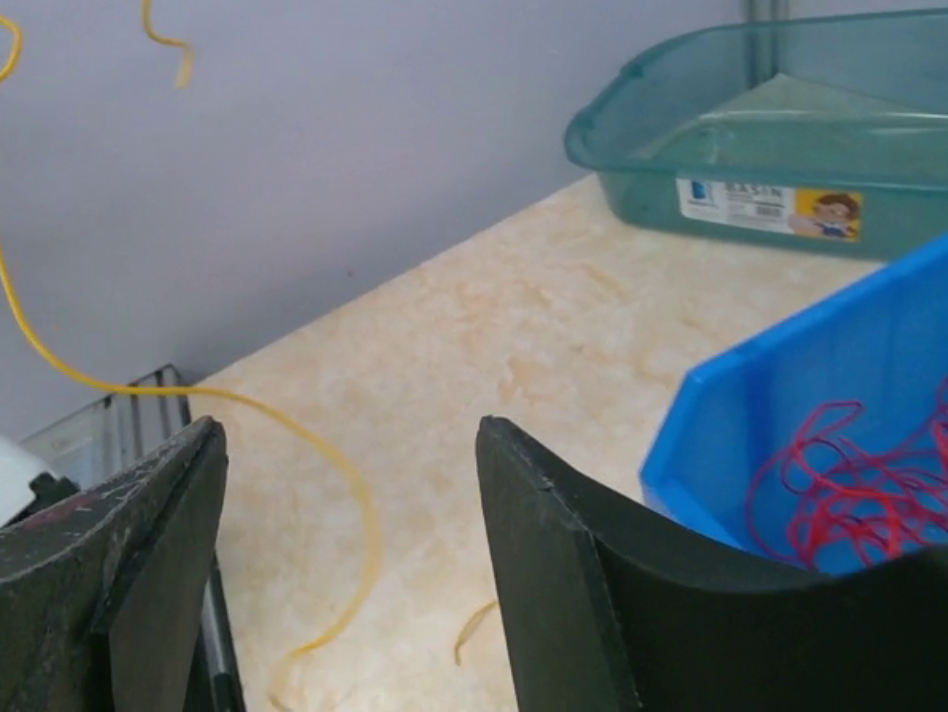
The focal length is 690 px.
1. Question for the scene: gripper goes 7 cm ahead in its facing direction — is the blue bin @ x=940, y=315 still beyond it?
yep
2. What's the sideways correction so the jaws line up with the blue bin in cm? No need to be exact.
Best guess: 30 cm right.
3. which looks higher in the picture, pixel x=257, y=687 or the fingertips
In the picture, the fingertips appear higher than pixel x=257, y=687.
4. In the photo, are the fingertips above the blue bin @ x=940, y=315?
Nope.
